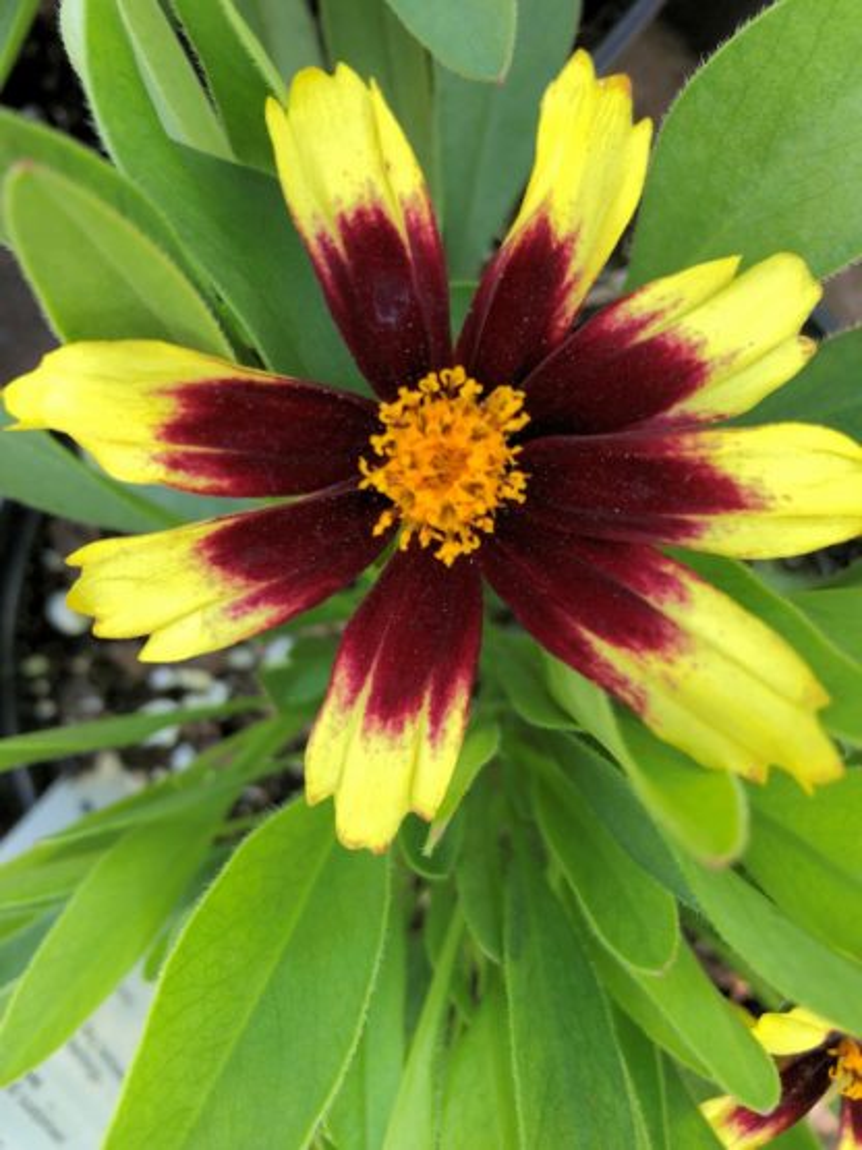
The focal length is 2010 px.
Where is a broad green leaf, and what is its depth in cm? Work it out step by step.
Location: (608, 881)
Endpoints: (537, 782), (666, 966)
Span in the image = √((666 - 537)² + (966 - 782)²) = 225 px
Physical span ≈ 1.5 cm
Depth = focal length × physical span / span in the image = 2010 × 1.5 / 225 = 13.4 cm
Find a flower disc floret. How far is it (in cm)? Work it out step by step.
Location: (446, 461)
Endpoints: (423, 545), (469, 378)
Span in the image = √((469 - 423)² + (545 - 378)²) = 173 px
Physical span ≈ 1.1 cm
Depth = focal length × physical span / span in the image = 2010 × 1.1 / 173 = 12.8 cm
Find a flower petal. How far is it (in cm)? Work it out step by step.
Location: (666, 647)
Endpoints: (496, 535), (840, 767)
Span in the image = √((840 - 496)² + (767 - 535)²) = 415 px
Physical span ≈ 2.4 cm
Depth = focal length × physical span / span in the image = 2010 × 2.4 / 415 = 11.6 cm
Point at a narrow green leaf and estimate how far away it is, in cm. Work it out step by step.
Location: (425, 1057)
Endpoints: (405, 1146), (456, 912)
Span in the image = √((456 - 405)² + (1146 - 912)²) = 239 px
Physical span ≈ 1.6 cm
Depth = focal length × physical span / span in the image = 2010 × 1.6 / 239 = 13.5 cm
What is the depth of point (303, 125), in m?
0.116
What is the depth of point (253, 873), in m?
0.129
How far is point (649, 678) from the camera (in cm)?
11.5
